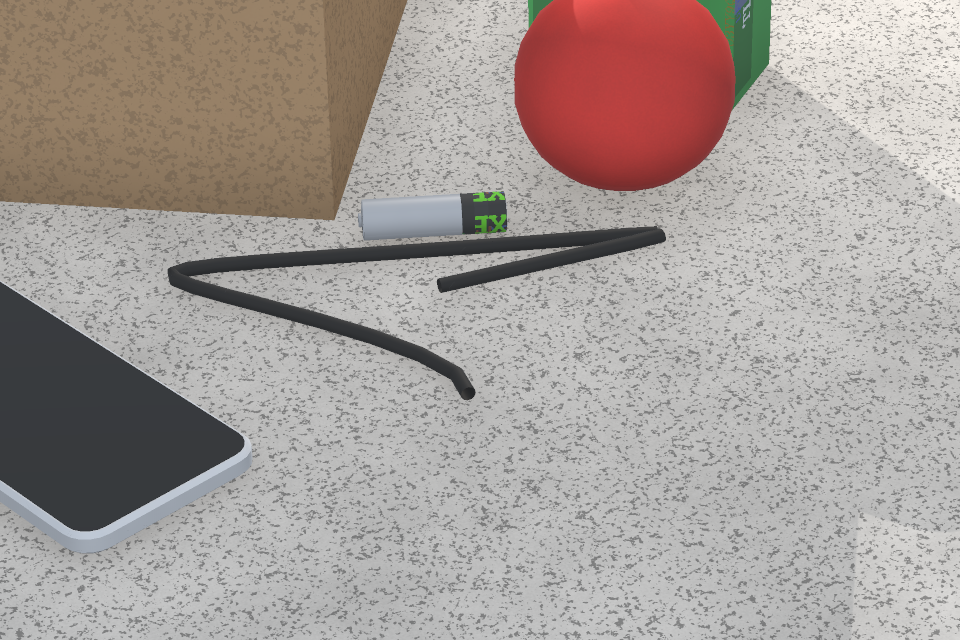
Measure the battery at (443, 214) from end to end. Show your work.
Physical size ≈ 5.1 cm
Endpoints: (358, 220), (506, 211)
Apparent size = √((506 − 358)² + (220 − 211)²) = 148 px
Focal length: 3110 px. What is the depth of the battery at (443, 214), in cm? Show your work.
Distance = focal length × physical size / apparent size = 3110 × 5.1 / 148 = 107.2 cm
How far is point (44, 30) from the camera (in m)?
1.067
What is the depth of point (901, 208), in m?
1.093
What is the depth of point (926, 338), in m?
1.025
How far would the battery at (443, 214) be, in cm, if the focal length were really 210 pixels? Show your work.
Distance = focal length × physical size / apparent size = 210 × 5.1 / 148 = 7.2 cm
